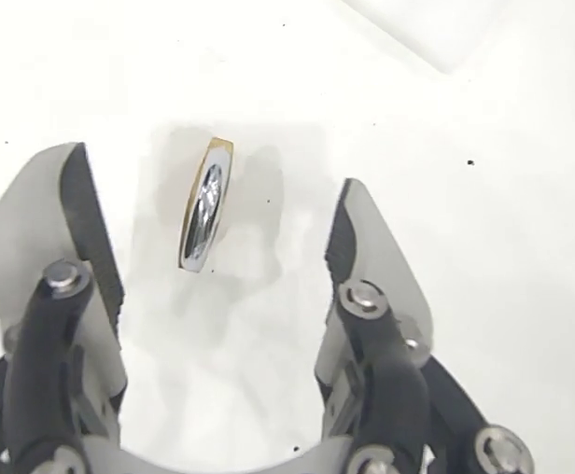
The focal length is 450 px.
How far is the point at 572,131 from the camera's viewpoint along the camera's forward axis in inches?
7.75

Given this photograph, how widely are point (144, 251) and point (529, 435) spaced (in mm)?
187

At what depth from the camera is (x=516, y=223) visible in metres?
0.199

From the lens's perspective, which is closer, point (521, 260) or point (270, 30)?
point (270, 30)

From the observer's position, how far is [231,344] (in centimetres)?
18.7

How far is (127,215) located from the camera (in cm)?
17.2

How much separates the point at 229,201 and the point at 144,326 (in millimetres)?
62

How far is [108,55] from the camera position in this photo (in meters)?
0.162

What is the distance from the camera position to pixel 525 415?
214mm

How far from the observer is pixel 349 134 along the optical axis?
0.181 metres

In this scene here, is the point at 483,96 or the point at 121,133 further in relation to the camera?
the point at 483,96

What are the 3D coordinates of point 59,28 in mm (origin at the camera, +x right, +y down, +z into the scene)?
(-89, -82, 157)

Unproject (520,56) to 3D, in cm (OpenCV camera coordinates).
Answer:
(9.6, -7.4, 18.8)

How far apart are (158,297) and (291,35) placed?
11.8 cm

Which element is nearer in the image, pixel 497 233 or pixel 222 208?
pixel 222 208

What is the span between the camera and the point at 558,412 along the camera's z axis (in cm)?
21.6

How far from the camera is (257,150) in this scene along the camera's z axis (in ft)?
0.579

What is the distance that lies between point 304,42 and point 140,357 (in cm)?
14.4

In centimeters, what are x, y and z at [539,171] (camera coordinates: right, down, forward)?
(10.5, -2.8, 19.7)

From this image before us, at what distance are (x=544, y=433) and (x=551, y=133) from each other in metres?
0.132

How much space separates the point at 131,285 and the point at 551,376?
18.6cm
